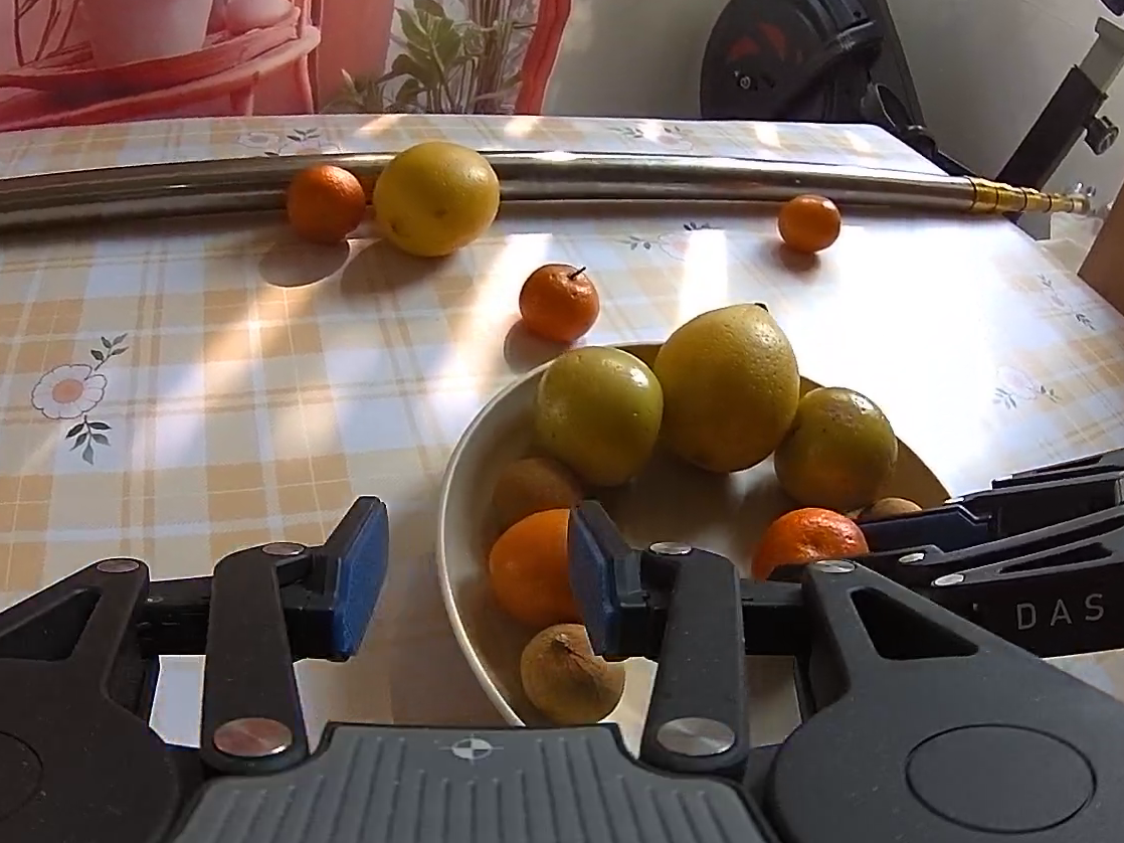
From the image, the width of the lemon located at (434, 199) is estimated at 2.3 in.
The picture puts the exercise bike located at (802, 44) at a depth of 47.9 in.
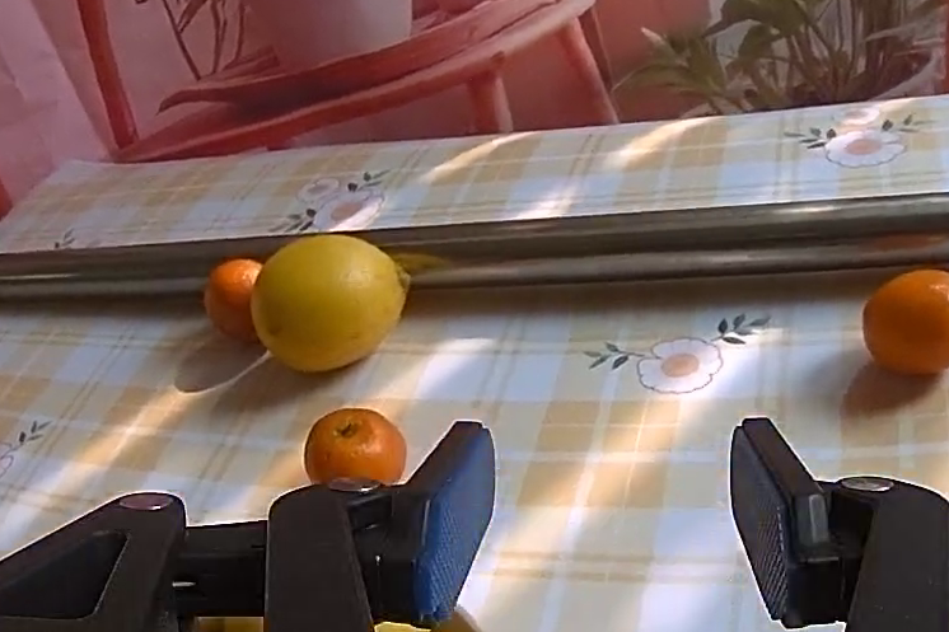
From the image, the width of the yellow-green fruit located at (326, 296) is estimated at 2.4 in.
The picture puts the yellow-green fruit located at (326, 296) at a depth of 14.0 in.
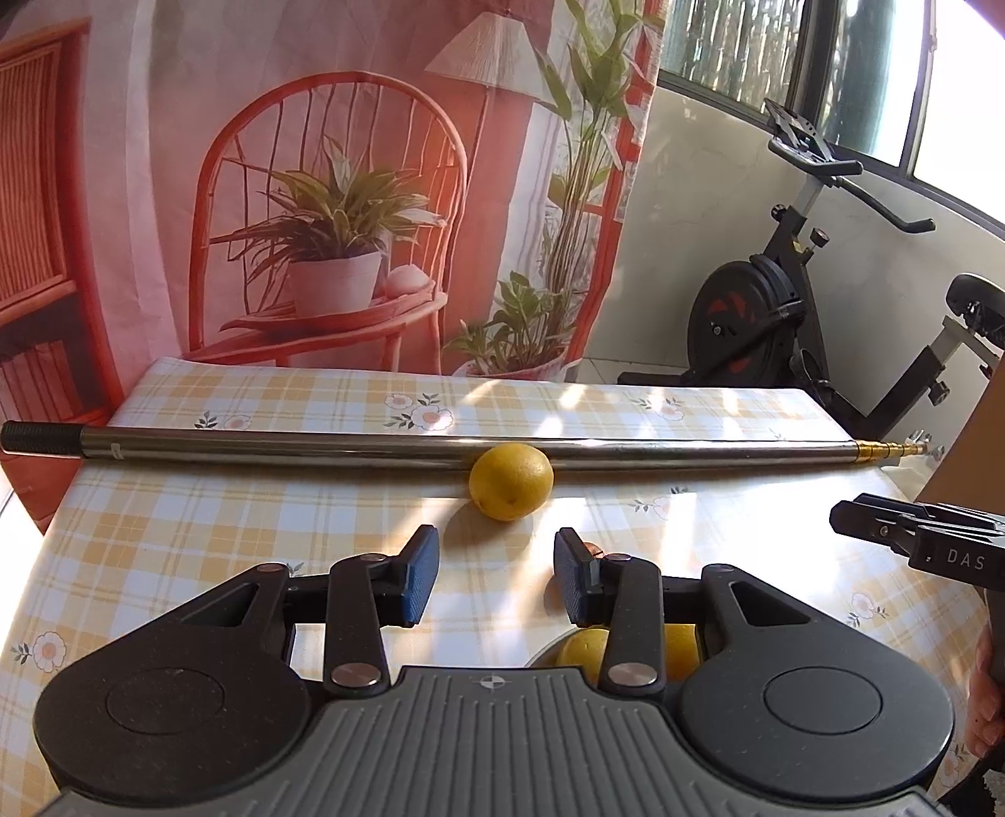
From the image, the width of the large yellow citrus fruit located at (510, 481) is estimated at 2.4 in.
The picture puts the exercise bike at a depth of 45.2 in.
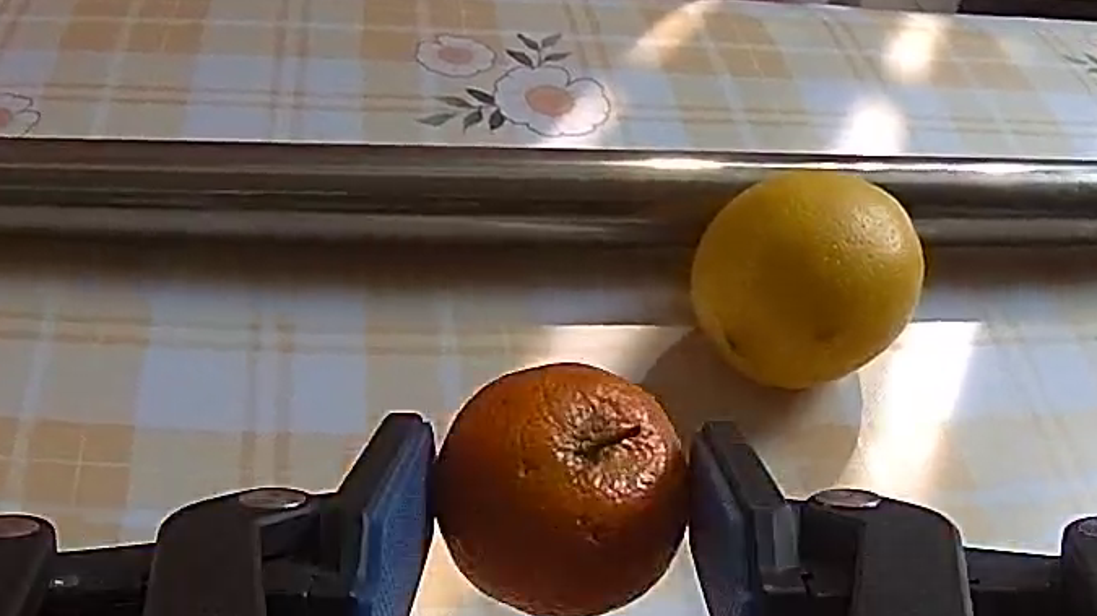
From the image, the width of the yellow lemon located at (806, 272) is estimated at 2.4 in.
The picture puts the yellow lemon located at (806, 272) at a depth of 11.3 in.
